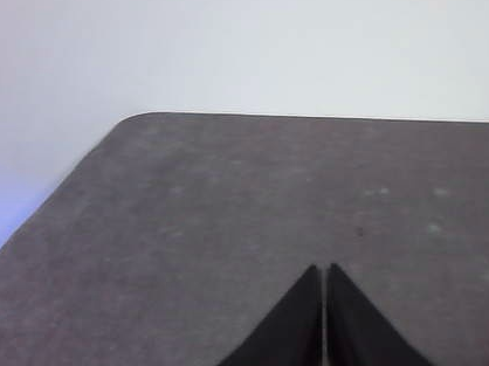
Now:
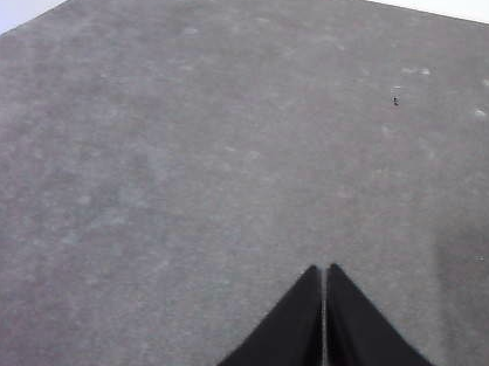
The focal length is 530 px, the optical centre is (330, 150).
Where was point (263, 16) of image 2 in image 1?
[237, 158]
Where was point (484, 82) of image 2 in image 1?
[436, 191]
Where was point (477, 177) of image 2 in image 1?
[435, 302]
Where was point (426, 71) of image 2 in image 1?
[385, 190]
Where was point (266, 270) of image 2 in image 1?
out of view
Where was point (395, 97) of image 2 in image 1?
[360, 226]
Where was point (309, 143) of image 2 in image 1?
hidden
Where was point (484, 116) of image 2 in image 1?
[438, 231]
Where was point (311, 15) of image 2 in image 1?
[279, 147]
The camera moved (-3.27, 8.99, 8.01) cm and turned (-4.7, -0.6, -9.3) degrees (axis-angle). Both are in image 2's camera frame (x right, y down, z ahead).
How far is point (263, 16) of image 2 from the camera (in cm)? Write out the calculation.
In image 1: (237, 158)
Lens distortion: small
Without the rotation = (237, 158) rotated by (4.7, 0.6, 9.3) degrees = (246, 100)
Parallax in y = 100 - 16 = 84 px
Pixels from centre = 100 - 150 = -50 px
Depth = (focal length · move down - pixels from centre · move ahead) / parallax = (530 · 8.99 - (-50) · 8.01) / 84 = (4764.7 - (-400.5)) / 84 = 5165.2 / 84 = 61.5 cm
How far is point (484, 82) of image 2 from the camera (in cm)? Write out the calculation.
In image 1: (436, 191)
Lens distortion: small
Without the rotation = (436, 191) rotated by (4.7, 0.6, 9.3) degrees = (437, 165)
Parallax in y = 165 - 82 = 83 px
Pixels from centre = 165 - 150 = 15 px
Depth = (focal length · move down - pixels from centre · move ahead) / parallax = (530 · 8.99 - 15 · 8.01) / 83 = (4764.7 - 120.15) / 83 = 4644.55 / 83 = 56.0 cm
